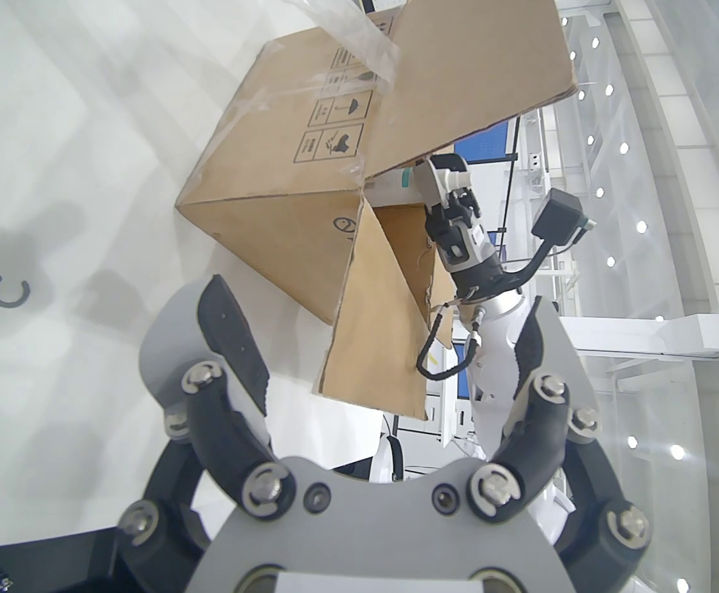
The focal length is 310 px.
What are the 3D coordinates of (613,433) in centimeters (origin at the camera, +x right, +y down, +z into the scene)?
(489.1, 267.8, 544.7)

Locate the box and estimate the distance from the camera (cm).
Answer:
(284, 200), 20.8 cm

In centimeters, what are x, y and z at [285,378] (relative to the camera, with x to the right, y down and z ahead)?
(-9.2, 10.3, 39.2)

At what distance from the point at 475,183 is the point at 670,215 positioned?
4002mm

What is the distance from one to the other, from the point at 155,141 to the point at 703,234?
22.484ft

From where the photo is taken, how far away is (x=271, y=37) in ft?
1.103

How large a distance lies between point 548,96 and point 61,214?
27.2cm

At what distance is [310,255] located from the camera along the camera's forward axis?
268 millimetres

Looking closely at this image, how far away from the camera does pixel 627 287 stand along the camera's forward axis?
16.972 feet

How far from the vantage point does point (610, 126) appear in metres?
5.312

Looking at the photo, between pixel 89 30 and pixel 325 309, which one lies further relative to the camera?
pixel 325 309

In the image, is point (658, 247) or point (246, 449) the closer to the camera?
point (246, 449)

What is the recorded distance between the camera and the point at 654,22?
4207 millimetres

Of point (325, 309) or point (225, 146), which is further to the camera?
point (325, 309)

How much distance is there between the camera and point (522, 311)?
31.4cm

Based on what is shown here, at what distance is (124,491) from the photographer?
21.6 centimetres

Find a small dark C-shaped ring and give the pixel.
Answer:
[11, 292]

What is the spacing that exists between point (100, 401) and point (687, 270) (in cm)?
687.6

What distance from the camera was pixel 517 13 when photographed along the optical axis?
154 millimetres
